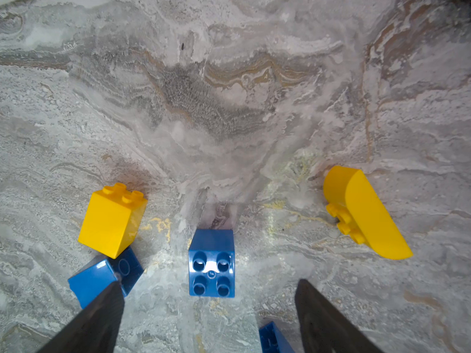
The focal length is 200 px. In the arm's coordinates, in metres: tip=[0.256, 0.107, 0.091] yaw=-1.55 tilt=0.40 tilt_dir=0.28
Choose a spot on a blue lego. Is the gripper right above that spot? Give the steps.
Blue lego: at (210, 252)
Where the gripper would land: (212, 249)
Offset right in the image ≈ -0.001 m
Offset up in the image ≈ -0.002 m
Image right, in the arm's axes = (cos(yaw), sin(yaw)) = (cos(-1.55), sin(-1.55)) = (0.021, -1.000)
Image up, in the arm's axes = (-sin(yaw), cos(yaw)) = (1.000, 0.021)
Move = offset right × image right + offset up × image up = -0.001 × (0.021, -1.000) + (-0.002) × (1.000, 0.021) = (-0.002, 0.001) m
Target = tip + move = (0.256, 0.107) + (-0.002, 0.001) = (0.254, 0.108) m
Length of the move = √((-0.002)² + 0.001²) = 0.002 m
Lined up (within 0.02 m)? 0.002 < 0.02, so yes
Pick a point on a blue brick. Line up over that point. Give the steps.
Blue brick: at (277, 349)
Where the gripper would land: (212, 249)
Offset right in the image ≈ 0.048 m
Offset up in the image ≈ -0.080 m
Image right, in the arm's axes = (cos(yaw), sin(yaw)) = (cos(-1.55), sin(-1.55)) = (0.021, -1.000)
Image up, in the arm's axes = (-sin(yaw), cos(yaw)) = (1.000, 0.021)
Move = offset right × image right + offset up × image up = 0.048 × (0.021, -1.000) + (-0.080) × (1.000, 0.021) = (-0.079, -0.050) m
Target = tip + move = (0.256, 0.107) + (-0.079, -0.050) = (0.177, 0.057) m
Length of the move = √((-0.079)² + (-0.050)²) = 0.093 m
Lined up already (within 0.02 m)? 0.093 ≥ 0.02, so no
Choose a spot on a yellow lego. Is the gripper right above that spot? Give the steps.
Yellow lego: at (355, 205)
Where the gripper would land: (212, 249)
Offset right in the image ≈ 0.093 m
Offset up in the image ≈ 0.029 m
Image right, in the arm's axes = (cos(yaw), sin(yaw)) = (cos(-1.55), sin(-1.55)) = (0.021, -1.000)
Image up, in the arm's axes = (-sin(yaw), cos(yaw)) = (1.000, 0.021)
Move = offset right × image right + offset up × image up = 0.093 × (0.021, -1.000) + 0.029 × (1.000, 0.021) = (0.031, -0.092) m
Target = tip + move = (0.256, 0.107) + (0.031, -0.092) = (0.287, 0.015) m
Length of the move = √(0.031² + (-0.092)²) = 0.097 m
Lined up (within 0.02 m)? 0.097 ≥ 0.02, so no
